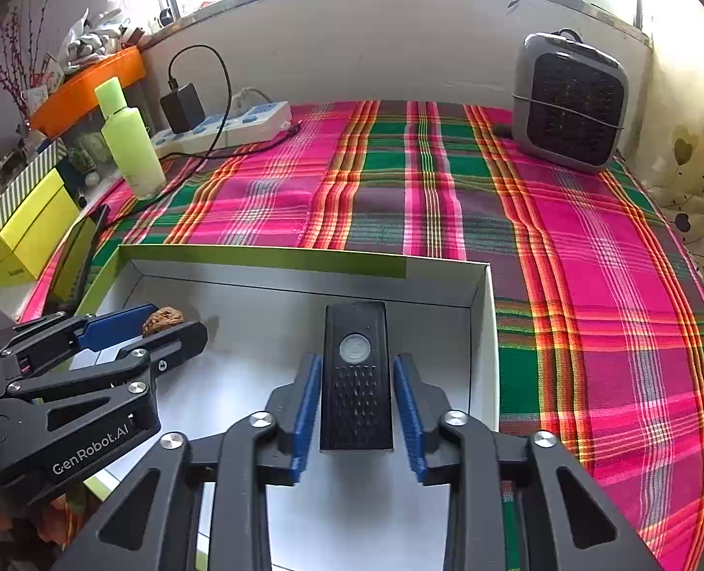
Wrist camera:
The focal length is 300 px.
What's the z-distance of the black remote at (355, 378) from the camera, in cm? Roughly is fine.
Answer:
11 centimetres.
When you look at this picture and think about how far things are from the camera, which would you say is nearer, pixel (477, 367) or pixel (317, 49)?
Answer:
Pixel (477, 367).
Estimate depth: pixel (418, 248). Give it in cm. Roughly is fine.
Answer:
18 centimetres.
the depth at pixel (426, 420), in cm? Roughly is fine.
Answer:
7 centimetres.
